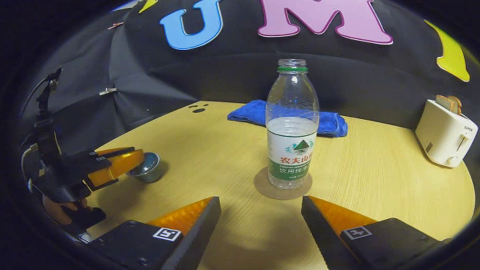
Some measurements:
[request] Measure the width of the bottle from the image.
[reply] 61 mm
